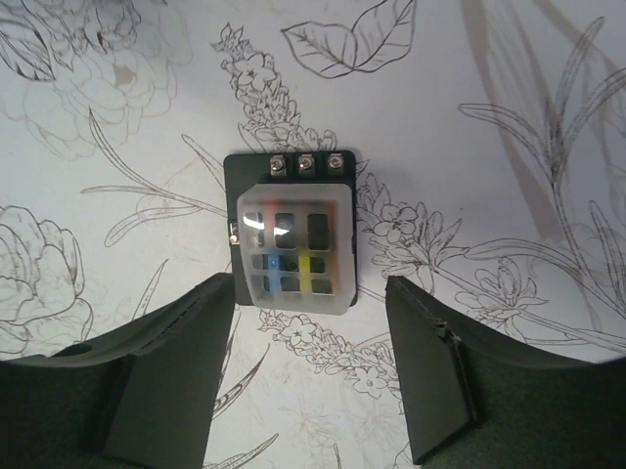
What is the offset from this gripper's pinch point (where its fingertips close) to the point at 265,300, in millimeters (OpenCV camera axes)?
(-20, 14, 44)

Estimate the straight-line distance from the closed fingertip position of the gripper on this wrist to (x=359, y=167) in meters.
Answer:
0.08

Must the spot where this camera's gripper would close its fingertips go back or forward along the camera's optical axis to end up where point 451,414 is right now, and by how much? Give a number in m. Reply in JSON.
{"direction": "back", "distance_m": 0.066}

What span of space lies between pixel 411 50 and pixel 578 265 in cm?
14.0

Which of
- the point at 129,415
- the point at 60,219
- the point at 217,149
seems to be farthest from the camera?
the point at 60,219

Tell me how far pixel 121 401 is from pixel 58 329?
23.0 centimetres

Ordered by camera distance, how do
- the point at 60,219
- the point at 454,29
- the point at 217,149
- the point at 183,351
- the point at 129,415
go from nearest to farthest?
the point at 129,415, the point at 183,351, the point at 454,29, the point at 217,149, the point at 60,219

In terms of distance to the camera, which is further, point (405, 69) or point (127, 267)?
point (127, 267)

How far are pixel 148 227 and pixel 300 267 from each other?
0.10 m

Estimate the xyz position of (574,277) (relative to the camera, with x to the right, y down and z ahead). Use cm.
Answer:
(13.6, 2.1, 20.0)

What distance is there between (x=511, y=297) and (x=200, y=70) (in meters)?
0.20

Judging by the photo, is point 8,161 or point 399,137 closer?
point 399,137

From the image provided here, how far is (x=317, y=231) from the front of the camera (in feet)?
0.59

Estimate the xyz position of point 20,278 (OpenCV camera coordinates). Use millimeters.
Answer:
(-187, 27, 241)

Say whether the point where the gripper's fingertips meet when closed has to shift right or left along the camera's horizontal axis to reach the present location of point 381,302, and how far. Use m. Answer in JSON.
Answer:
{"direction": "right", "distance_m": 0.043}

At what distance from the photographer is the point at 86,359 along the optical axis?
6.5 cm

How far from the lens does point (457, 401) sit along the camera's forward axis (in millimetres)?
80

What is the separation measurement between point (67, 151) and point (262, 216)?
12.8cm

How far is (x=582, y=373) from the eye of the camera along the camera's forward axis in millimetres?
44

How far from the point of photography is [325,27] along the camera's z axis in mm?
189

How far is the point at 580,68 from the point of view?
18.0cm

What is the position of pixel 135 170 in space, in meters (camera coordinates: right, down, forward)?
(-0.102, -0.038, 0.216)

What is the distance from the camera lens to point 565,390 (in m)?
0.05

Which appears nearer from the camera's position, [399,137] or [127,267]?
[399,137]

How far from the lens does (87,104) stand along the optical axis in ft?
0.69

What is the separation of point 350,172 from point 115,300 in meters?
0.16

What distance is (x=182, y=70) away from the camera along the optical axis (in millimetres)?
202
